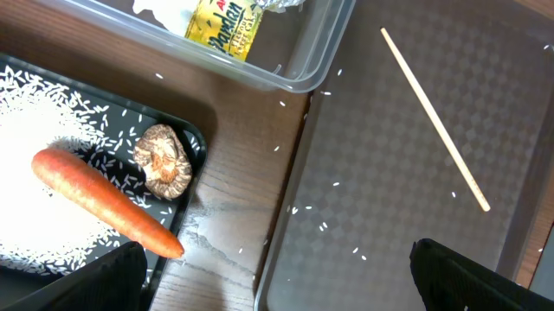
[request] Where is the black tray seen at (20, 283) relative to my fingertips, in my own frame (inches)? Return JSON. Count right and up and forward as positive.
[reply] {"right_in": -8.6, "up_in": -5.1, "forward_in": 3.7}
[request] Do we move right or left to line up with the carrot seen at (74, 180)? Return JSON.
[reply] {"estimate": "left"}
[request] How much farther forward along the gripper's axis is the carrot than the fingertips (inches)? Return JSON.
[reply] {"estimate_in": 4.2}
